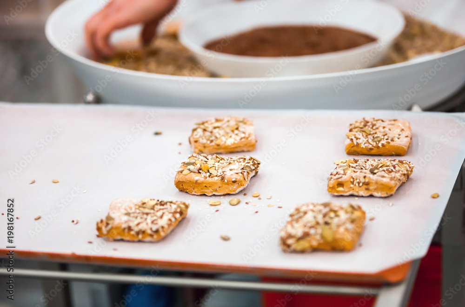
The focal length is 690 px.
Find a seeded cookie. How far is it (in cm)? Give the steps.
Location: (141, 219)
Edge pixels: (96, 226), (187, 213)
Size in the image = √((187 − 96)² + (226 − 213)²) = 92 px
Physical size ≈ 8.5 cm
Depth = focal length × physical size ÷ size in the image = 690 × 8.5 ÷ 92 = 63.8 cm
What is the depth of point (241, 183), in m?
0.683
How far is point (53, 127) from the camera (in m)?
0.838
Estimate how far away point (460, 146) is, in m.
0.720
